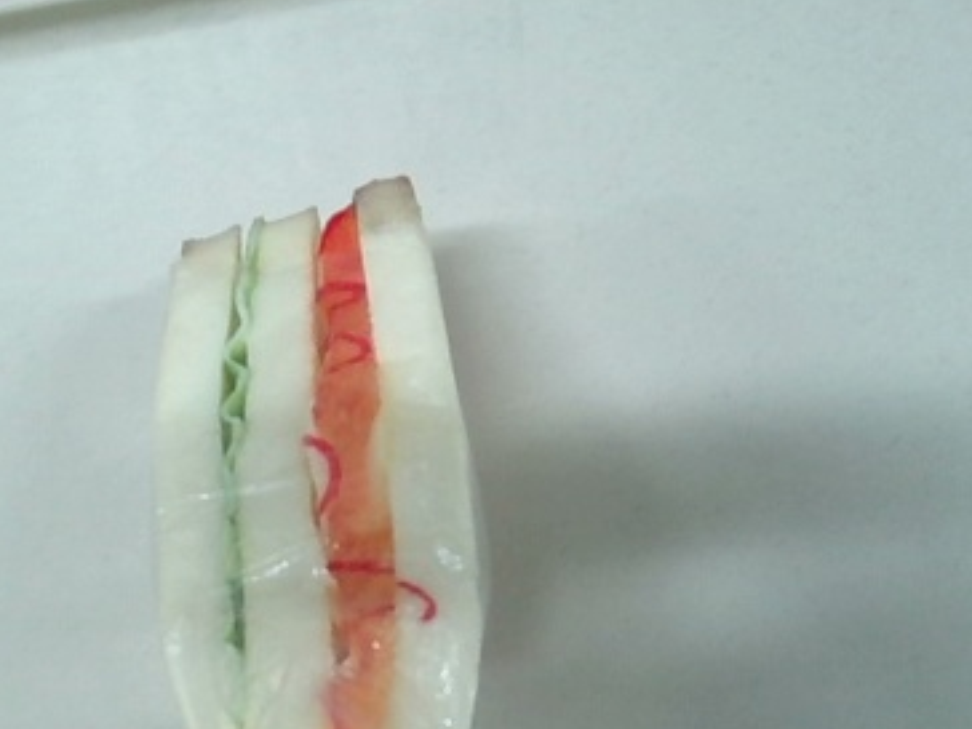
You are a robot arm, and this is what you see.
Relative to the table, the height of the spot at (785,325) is 0.0cm.
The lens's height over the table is 23.8cm.
